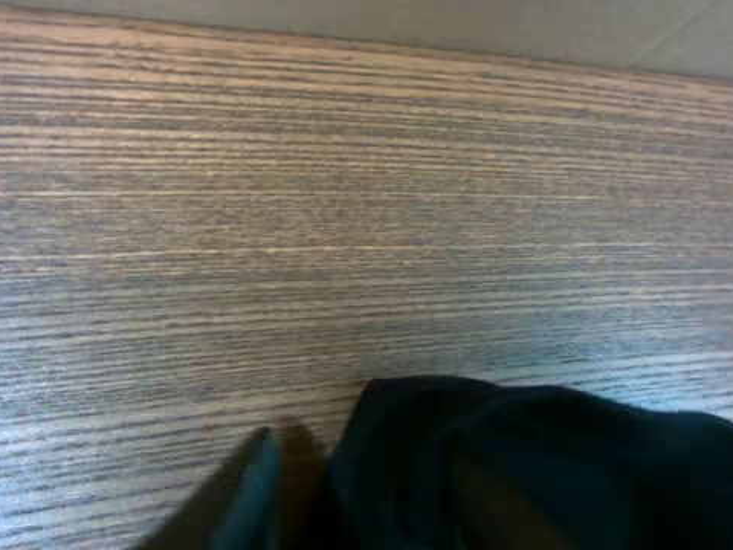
Input: Camera distance of the surface at (292,515)?
1) 46.9cm
2) 21.8cm
3) 100.9cm
4) 10.1cm
Output: 4) 10.1cm
Input: Find the depth of the surface at (449,329).
1) 4.2cm
2) 6.1cm
3) 8.7cm
4) 12.4cm
Output: 4) 12.4cm
Input: I'd like the distance from the camera to the surface at (211,184).
1) 8.4cm
2) 11.9cm
3) 16.7cm
Output: 2) 11.9cm
Input: Is the surface at (674,32) at a shallower depth than the surface at (32,286)?
1) No
2) Yes
Output: 1) No
Input: For this image, determine the depth of the surface at (388,504).
1) 14.4cm
2) 10.0cm
Output: 2) 10.0cm
Input: What is the distance between the surface at (292,515) and the surface at (211,184), measured point to point?
1) 13.2cm
2) 7.7cm
Output: 2) 7.7cm
Input: How far back from the lens is the surface at (12,527)?
1) 9.0cm
2) 19.1cm
Output: 1) 9.0cm
Input: How much is the distance from the surface at (12,527) to the surface at (449,329)?
1) 24.4cm
2) 38.5cm
3) 15.5cm
4) 9.8cm
Output: 4) 9.8cm
